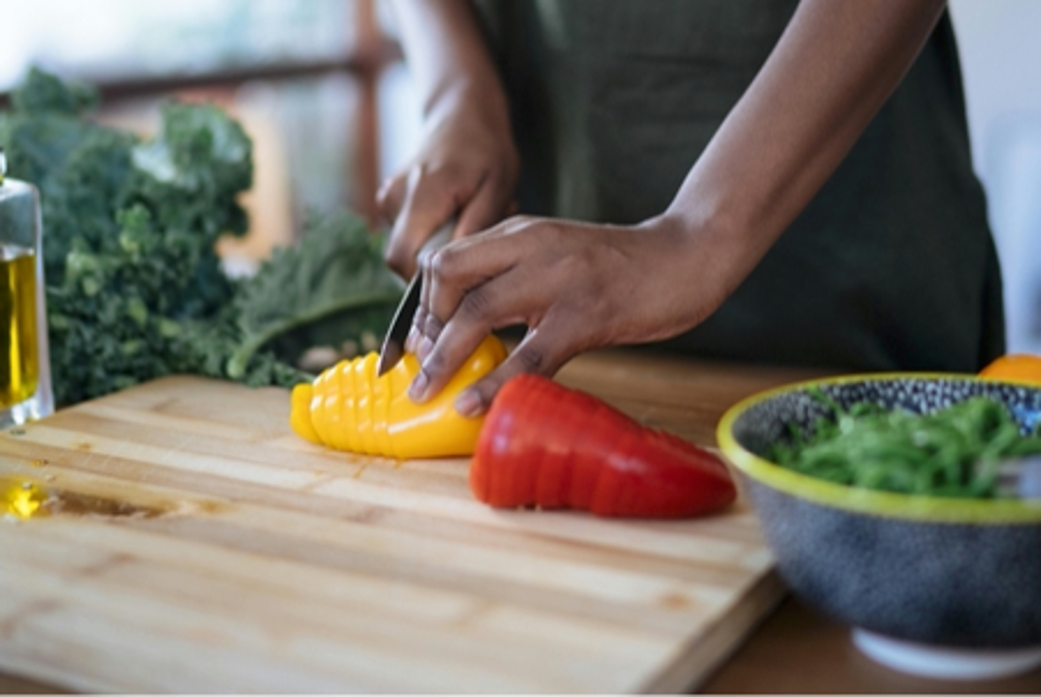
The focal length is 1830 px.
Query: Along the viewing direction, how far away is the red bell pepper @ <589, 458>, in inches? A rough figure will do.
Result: ~30 inches
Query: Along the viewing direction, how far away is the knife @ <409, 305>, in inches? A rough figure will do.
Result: ~33 inches
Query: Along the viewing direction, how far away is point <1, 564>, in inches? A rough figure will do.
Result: ~29 inches
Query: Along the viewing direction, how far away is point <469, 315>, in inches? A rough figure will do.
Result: ~32 inches
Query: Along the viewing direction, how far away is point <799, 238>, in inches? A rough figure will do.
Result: ~39 inches
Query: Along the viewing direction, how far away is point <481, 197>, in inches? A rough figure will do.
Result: ~39 inches
